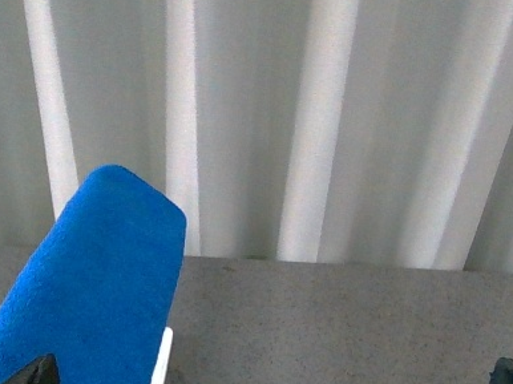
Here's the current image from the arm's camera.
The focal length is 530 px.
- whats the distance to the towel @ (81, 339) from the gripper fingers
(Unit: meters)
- About 0.227 m from the towel @ (81, 339).
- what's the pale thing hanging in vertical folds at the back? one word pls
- Curtain
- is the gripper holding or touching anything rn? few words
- Nothing that I can see
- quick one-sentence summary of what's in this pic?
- A blue cloth-like item stands over a white object on the left of a speckled grey surface, with a pale curtain behind and dark gripper tips at the bottom corners.
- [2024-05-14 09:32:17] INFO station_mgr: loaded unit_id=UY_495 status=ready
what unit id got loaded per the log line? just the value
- UY_495
